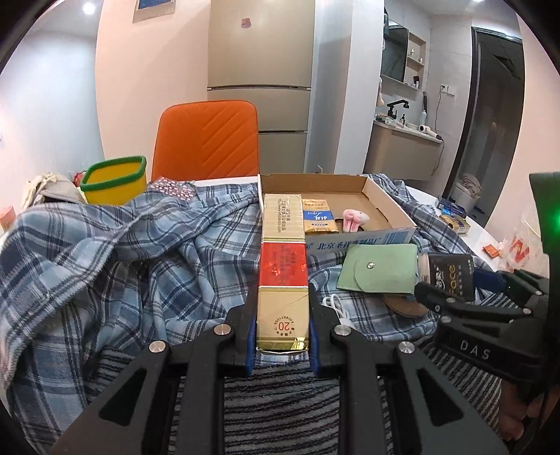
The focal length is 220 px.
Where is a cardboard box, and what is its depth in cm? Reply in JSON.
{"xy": [282, 312], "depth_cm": 8.7}
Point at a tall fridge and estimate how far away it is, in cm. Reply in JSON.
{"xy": [249, 75], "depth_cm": 80.0}
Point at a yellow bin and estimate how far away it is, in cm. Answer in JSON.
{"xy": [111, 182], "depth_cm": 27.6}
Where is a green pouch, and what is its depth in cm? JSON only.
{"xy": [370, 267], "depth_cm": 24.0}
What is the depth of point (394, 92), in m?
1.413
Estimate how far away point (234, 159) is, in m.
0.622
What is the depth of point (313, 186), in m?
0.422
